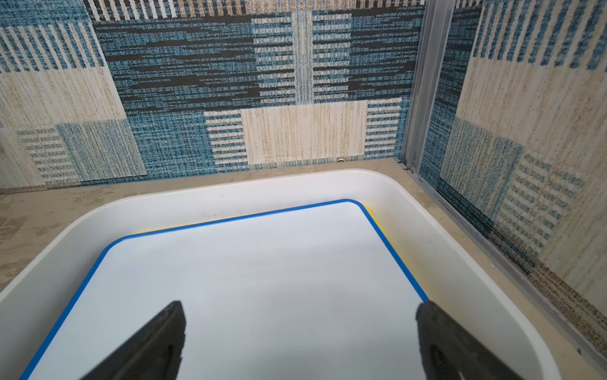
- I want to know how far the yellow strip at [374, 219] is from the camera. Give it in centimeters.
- The camera is 31.4 cm from the yellow strip at [374, 219].
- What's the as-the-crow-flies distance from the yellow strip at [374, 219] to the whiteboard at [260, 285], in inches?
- Close to 6.5 in.
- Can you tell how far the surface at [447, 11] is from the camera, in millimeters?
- Its depth is about 380 mm.
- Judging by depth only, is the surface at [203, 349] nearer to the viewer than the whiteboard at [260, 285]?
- yep
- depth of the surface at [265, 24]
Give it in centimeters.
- The depth is 39.5 cm.
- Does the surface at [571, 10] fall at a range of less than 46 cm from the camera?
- yep
